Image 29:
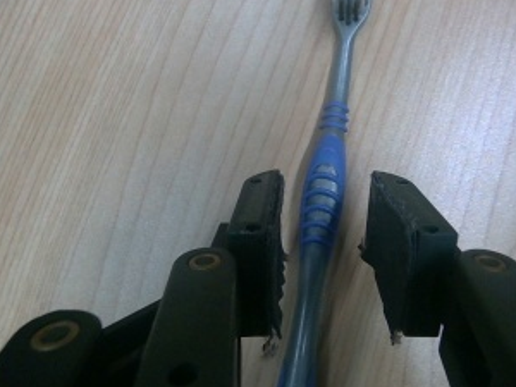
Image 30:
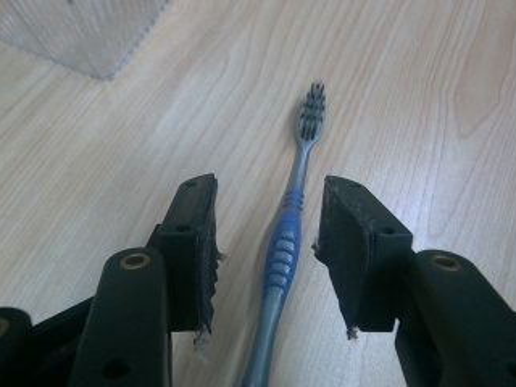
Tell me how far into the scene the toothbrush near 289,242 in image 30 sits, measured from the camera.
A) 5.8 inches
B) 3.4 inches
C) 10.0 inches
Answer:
A)
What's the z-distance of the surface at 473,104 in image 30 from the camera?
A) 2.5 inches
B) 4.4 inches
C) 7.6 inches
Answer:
C)
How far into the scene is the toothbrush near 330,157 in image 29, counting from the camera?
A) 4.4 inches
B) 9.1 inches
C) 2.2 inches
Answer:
A)
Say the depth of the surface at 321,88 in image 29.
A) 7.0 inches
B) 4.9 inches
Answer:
B)
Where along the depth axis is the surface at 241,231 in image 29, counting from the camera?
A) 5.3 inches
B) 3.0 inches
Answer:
B)
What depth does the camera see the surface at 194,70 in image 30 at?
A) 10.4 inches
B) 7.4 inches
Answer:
B)
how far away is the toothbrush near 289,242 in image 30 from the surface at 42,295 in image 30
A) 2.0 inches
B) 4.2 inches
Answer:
B)
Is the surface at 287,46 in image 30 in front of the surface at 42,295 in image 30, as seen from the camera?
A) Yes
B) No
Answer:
B)
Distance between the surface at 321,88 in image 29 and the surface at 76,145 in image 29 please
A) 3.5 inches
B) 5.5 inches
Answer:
A)
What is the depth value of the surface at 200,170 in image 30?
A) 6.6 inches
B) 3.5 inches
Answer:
A)
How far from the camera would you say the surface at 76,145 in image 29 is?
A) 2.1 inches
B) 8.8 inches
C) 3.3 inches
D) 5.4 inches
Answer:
D)
